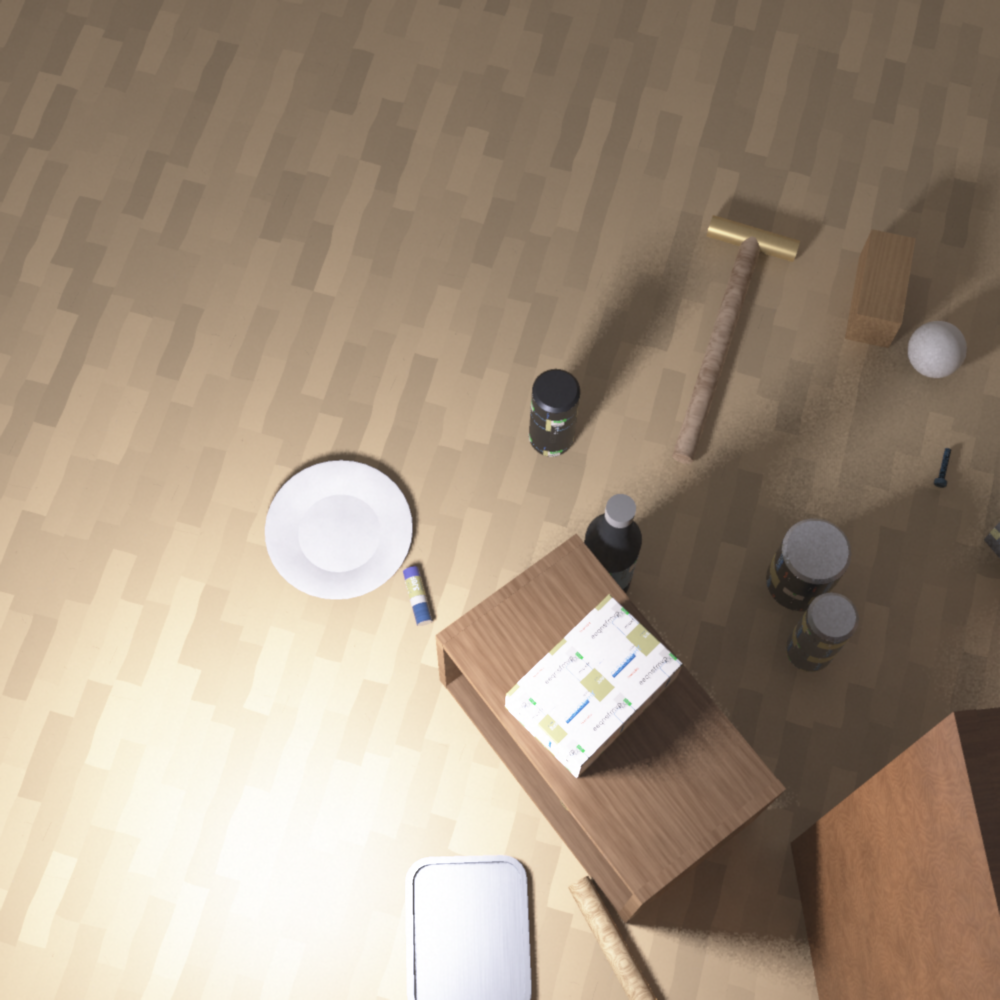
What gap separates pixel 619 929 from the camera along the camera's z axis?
164.9cm

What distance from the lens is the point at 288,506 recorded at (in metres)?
1.797

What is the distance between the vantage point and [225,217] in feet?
6.371

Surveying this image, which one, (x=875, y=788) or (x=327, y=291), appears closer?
(x=875, y=788)

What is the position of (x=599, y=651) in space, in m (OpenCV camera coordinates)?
(0.095, 0.145, 1.506)

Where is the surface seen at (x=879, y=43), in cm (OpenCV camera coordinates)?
(49.1, -59.1, 204.4)

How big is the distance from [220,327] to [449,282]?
280 mm

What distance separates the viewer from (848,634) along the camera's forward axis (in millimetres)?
1626

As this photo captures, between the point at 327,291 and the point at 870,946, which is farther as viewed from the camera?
the point at 327,291

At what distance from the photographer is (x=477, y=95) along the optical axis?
6.590 feet

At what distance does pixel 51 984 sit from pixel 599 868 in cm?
57.7

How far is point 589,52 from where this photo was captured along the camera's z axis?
6.672 feet

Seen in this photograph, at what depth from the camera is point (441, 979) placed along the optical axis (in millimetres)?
1626

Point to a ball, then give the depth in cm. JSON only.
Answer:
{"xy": [937, 349], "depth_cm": 182.1}

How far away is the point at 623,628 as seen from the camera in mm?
1514

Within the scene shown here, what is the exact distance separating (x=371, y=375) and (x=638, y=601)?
415 millimetres

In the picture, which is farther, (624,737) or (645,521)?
(645,521)

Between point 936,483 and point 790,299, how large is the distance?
0.285 m

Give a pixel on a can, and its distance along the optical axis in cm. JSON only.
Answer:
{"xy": [808, 563], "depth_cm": 167.7}
